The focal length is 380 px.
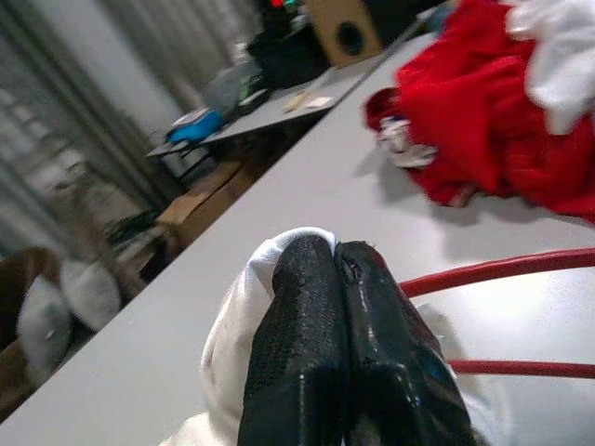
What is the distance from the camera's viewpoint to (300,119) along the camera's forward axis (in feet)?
3.76

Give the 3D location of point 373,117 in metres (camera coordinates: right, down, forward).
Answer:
(0.106, -0.152, 0.543)

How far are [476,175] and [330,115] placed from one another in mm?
637

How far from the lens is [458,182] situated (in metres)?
0.43

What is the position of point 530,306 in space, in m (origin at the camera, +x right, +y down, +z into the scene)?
(0.190, 0.069, 0.307)

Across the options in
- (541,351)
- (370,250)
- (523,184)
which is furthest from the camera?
(523,184)

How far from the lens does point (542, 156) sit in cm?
33.9

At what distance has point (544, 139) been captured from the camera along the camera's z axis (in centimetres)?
33.4

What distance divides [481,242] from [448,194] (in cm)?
7.9

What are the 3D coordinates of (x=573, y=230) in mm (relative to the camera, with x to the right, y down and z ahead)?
(246, 7, 337)

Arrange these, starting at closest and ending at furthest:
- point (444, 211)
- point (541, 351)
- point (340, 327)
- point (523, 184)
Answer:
1. point (340, 327)
2. point (541, 351)
3. point (523, 184)
4. point (444, 211)

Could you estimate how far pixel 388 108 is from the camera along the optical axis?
1.774 ft

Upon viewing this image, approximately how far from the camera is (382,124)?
0.55 metres

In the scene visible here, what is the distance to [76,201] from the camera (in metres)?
1.32

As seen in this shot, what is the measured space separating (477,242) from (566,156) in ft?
0.36

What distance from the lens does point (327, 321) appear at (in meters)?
0.06

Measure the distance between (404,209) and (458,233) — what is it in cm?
9.4

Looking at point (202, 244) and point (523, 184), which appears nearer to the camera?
point (523, 184)

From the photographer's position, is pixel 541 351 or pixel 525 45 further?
pixel 525 45

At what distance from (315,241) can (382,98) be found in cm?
49.5

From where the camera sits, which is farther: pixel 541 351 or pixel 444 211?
pixel 444 211

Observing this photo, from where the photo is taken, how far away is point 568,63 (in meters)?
0.32

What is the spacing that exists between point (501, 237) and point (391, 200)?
17.2cm
